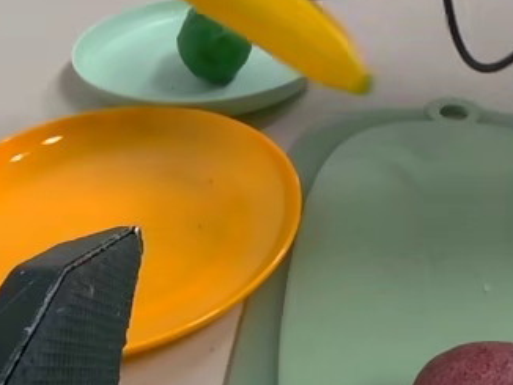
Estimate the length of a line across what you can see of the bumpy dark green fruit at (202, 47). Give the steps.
Physical span: about 5.0 cm
Opposite edges: (178, 33), (240, 70)
Span in the image = sqrt((240 - 178)^2 + (70 - 33)^2) = 72 px
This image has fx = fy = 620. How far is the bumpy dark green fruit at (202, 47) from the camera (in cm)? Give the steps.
Depth = focal length * physical span / span in the image = 620 * 5.0 / 72 = 43.1 cm
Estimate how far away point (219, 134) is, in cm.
36.9
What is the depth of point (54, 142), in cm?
37.2
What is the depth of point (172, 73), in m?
0.461
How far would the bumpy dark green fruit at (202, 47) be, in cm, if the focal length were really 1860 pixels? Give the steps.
Depth = focal length * physical span / span in the image = 1860 * 5.0 / 72 = 129.2 cm
